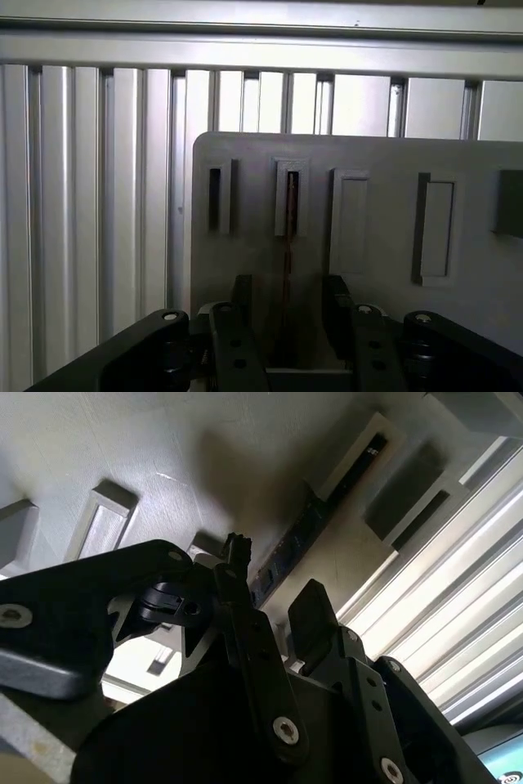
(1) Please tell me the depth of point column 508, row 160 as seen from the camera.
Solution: about 16.5 cm
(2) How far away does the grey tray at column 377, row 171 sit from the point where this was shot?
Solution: about 16.5 cm
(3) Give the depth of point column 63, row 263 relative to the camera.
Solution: about 18.4 cm
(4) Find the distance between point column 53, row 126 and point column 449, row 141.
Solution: about 21.3 cm
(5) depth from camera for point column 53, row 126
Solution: about 17.7 cm
